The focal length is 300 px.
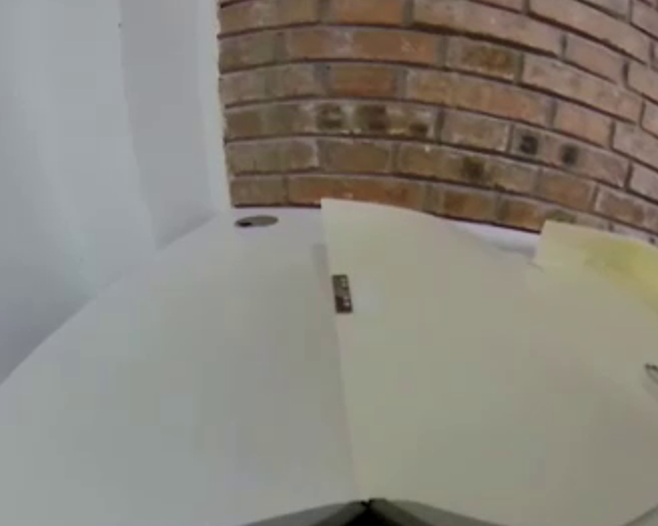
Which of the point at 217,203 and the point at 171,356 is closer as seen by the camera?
the point at 171,356

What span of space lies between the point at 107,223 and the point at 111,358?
271 millimetres

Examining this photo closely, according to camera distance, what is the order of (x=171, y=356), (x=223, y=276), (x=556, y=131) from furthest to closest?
(x=556, y=131) > (x=223, y=276) > (x=171, y=356)

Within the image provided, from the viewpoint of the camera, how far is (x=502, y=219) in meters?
0.512

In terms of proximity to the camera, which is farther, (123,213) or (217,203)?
(217,203)

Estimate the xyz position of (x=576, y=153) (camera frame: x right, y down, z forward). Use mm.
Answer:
(414, -220, 441)

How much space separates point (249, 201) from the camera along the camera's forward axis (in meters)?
0.584

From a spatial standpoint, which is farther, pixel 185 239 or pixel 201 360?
pixel 185 239

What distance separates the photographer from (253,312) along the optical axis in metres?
0.251

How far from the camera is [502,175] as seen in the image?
0.486m

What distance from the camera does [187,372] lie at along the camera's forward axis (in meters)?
0.187

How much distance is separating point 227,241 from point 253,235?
0.038 metres

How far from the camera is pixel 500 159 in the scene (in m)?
0.477

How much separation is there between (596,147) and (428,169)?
0.308 meters

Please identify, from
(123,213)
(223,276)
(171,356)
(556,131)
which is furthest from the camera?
(556,131)

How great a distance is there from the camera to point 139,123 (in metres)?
0.369

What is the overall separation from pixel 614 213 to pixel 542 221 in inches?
6.21

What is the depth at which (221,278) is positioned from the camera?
31.2 centimetres

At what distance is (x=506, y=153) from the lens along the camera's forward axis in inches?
18.58

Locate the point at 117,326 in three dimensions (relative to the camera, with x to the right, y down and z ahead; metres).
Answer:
(-0.190, 0.045, 0.240)

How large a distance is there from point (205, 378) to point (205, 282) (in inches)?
5.65

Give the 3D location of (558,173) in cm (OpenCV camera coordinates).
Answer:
(39.0, -18.1, 46.1)

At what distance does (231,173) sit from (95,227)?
25.5cm
